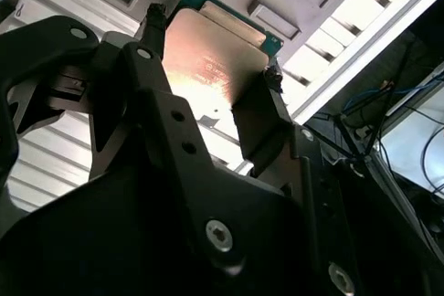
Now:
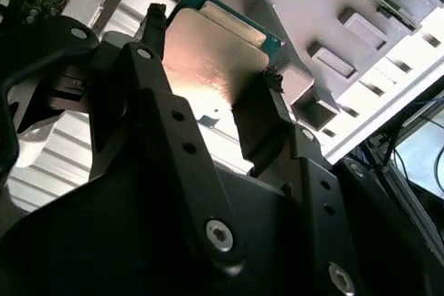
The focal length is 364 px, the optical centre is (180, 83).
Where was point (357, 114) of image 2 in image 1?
[308, 83]
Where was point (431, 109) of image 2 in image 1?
[416, 98]
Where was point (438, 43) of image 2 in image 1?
[387, 3]
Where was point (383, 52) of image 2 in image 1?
[327, 11]
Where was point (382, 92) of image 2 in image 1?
[333, 58]
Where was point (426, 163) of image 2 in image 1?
[413, 155]
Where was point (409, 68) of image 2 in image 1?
[359, 31]
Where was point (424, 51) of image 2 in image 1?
[374, 12]
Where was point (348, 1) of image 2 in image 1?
out of view
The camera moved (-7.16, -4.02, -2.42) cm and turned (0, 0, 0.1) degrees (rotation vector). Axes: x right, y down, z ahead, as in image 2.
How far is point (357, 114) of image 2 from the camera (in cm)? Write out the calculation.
Same point in image 1: (308, 83)
Lens distortion: small
Without the rotation = (308, 83) rotated by (0, 0, -0.1) degrees = (308, 83)
Parallax in x = 308 − 357 = -49 px
Pixels from centre = 308 − 180 = 128 px
Depth = (focal length × move right − pixels from centre × move ahead) / parallax = (364 × (-7.16) − 128 × (-2.42)) / (-49) = (-2606.24 − (-309.76)) / (-49) = -2296.48 / (-49) = 46.9 cm
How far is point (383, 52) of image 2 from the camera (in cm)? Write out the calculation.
Same point in image 1: (327, 11)
Lens distortion: small
Without the rotation = (327, 11) rotated by (0, 0, -0.1) degrees = (327, 11)
Parallax in x = 327 − 383 = -56 px
Pixels from centre = 327 − 180 = 147 px
Depth = (focal length × move right − pixels from centre × move ahead) / parallax = (364 × (-7.16) − 147 × (-2.42)) / (-56) = (-2606.24 − (-355.74)) / (-56) = -2250.5 / (-56) = 40.2 cm
